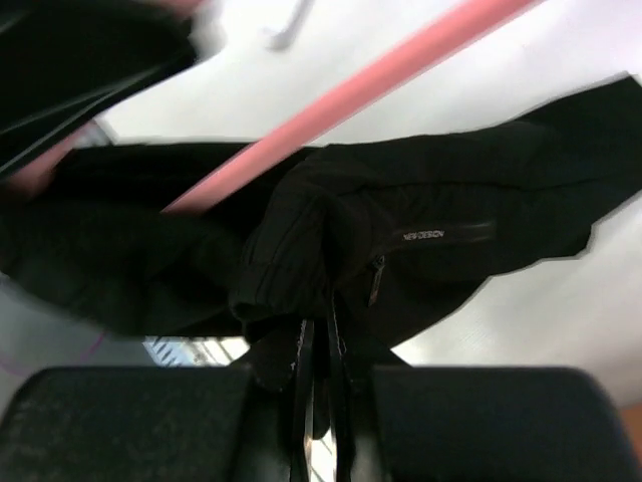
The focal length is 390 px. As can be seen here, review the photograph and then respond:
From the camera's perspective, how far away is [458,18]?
11.0cm

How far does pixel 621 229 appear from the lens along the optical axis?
1.229 feet

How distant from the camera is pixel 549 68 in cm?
40.8

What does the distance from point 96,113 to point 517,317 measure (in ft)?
1.318

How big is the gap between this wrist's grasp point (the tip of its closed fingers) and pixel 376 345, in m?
0.061

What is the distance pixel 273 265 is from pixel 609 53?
459 mm

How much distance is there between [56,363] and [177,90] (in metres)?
0.398

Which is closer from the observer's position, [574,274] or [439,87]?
[574,274]

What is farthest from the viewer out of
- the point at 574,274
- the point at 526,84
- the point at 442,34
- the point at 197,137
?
the point at 197,137

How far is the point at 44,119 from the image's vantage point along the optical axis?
0.314 ft

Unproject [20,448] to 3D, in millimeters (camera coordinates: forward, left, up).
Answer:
(30, 24, -16)

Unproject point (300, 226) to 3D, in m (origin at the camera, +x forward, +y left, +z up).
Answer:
(0.122, 0.008, 0.006)

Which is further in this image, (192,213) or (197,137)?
(197,137)

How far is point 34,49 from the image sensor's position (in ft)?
0.273

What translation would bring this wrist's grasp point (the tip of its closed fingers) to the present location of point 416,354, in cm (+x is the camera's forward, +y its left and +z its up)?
(26.9, -10.0, -9.7)

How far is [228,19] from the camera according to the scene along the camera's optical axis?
527 mm

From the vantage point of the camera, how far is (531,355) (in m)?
0.387

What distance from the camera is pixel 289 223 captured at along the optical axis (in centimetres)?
12.1

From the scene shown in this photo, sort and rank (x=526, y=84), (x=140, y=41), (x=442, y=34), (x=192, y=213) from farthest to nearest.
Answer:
(x=526, y=84) → (x=192, y=213) → (x=442, y=34) → (x=140, y=41)

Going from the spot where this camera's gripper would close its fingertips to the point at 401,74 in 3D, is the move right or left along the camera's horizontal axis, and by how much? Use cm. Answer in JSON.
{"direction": "right", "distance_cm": 2.5}

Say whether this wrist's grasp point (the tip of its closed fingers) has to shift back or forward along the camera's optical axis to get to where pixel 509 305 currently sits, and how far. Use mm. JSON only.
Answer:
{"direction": "forward", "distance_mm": 248}

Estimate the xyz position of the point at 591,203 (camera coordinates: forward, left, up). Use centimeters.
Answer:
(34.8, -23.8, 3.8)

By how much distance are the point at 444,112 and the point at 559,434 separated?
0.449m

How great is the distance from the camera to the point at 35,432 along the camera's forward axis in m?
0.031

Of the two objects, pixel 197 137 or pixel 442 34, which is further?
pixel 197 137

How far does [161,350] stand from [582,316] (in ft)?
1.586

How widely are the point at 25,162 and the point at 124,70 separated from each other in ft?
0.122
